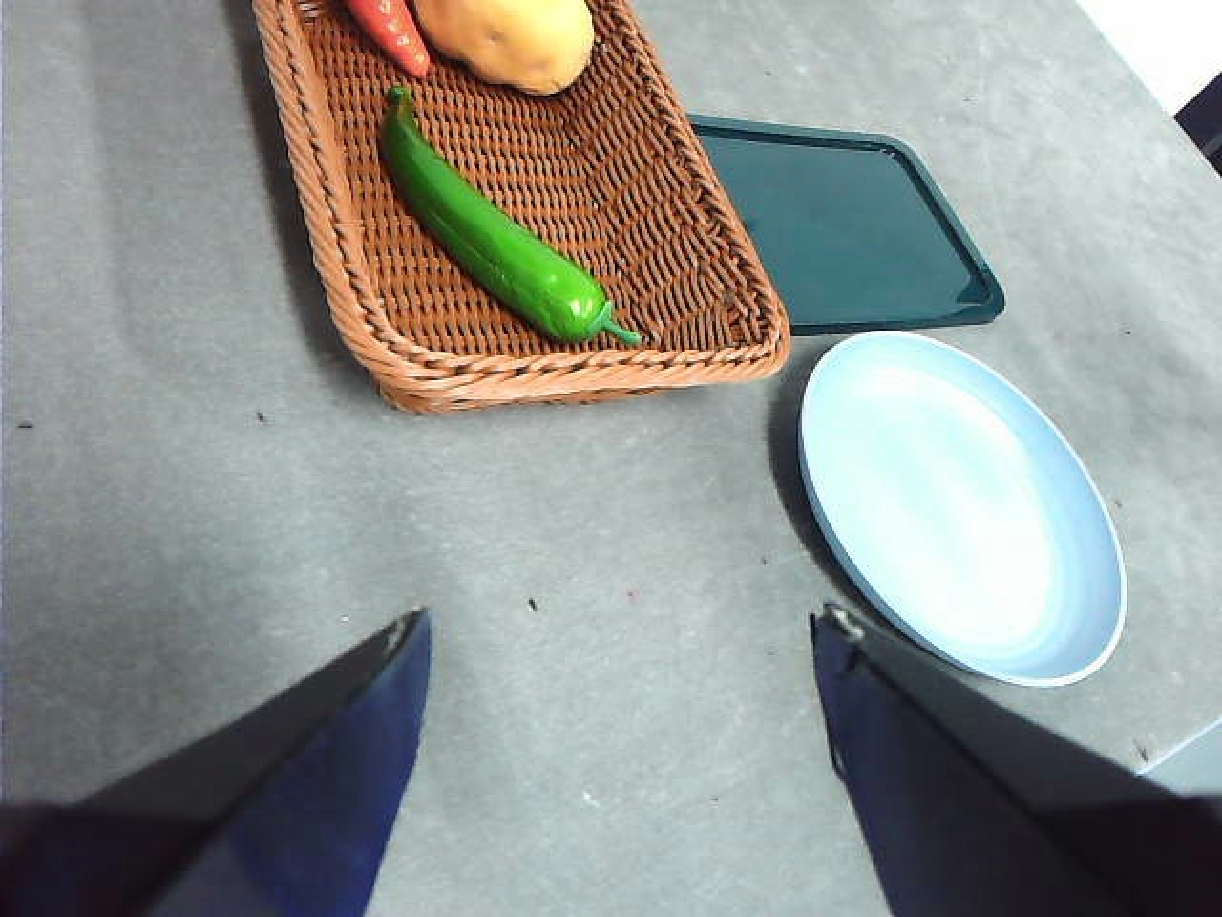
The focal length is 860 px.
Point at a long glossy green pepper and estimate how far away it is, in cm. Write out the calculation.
Position in the image: (493, 241)
Opposite edges: (384, 127), (592, 340)
Size in pixels = √((592 - 384)² + (340 - 127)²) = 298 px
True size ≈ 14.0 cm
Depth = focal length · true size / size in pixels = 860 · 14.0 / 298 = 40.4 cm
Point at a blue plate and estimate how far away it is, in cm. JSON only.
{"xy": [965, 501], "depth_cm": 47.3}
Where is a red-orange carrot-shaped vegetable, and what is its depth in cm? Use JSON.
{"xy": [392, 29], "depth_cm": 41.9}
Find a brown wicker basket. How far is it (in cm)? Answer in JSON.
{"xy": [346, 230], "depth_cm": 30.6}
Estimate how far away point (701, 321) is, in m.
0.401
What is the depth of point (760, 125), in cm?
57.4
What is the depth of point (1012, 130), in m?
0.753
